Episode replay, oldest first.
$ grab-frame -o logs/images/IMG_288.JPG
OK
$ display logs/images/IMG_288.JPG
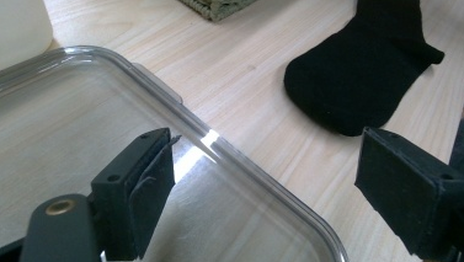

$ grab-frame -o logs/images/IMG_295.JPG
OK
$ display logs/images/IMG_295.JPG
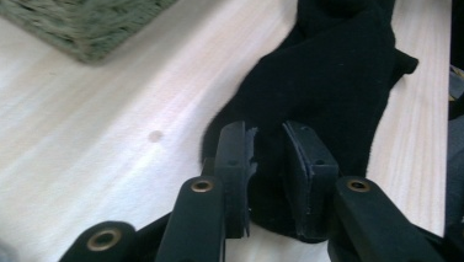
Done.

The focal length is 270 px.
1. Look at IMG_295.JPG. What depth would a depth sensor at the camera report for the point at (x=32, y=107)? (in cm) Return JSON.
{"estimate_cm": 12}
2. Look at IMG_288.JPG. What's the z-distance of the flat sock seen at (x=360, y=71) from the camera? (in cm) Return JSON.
{"estimate_cm": 21}
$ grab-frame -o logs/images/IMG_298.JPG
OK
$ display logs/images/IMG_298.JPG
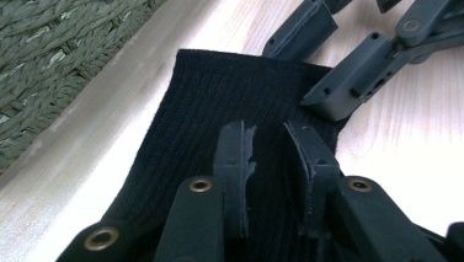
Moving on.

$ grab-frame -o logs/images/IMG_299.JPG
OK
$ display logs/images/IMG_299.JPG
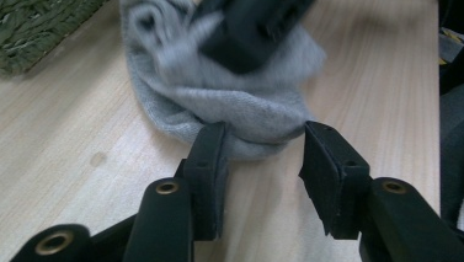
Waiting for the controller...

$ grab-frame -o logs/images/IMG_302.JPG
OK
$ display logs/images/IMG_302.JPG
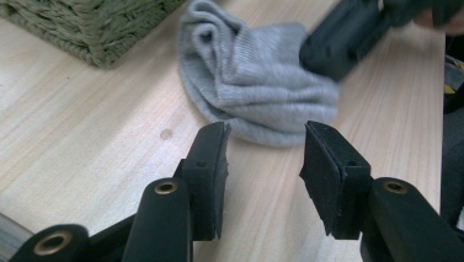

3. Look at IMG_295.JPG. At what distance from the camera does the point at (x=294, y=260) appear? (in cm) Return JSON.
{"estimate_cm": 11}
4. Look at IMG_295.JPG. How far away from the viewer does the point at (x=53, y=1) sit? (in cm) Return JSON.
{"estimate_cm": 11}
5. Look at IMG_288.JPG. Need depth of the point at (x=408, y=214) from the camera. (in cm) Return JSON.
{"estimate_cm": 7}
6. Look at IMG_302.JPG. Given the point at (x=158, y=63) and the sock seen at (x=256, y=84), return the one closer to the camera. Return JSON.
{"estimate": "sock seen at (x=256, y=84)"}
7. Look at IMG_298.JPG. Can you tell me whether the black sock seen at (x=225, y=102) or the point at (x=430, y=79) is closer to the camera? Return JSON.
{"estimate": "black sock seen at (x=225, y=102)"}
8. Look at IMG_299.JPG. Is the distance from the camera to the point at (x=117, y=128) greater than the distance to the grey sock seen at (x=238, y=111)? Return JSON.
{"estimate": true}
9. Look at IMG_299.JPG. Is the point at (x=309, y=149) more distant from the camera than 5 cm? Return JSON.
{"estimate": true}
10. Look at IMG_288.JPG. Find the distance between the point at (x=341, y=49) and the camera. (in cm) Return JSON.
{"estimate_cm": 23}
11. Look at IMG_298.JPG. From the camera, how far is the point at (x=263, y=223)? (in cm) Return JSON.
{"estimate_cm": 8}
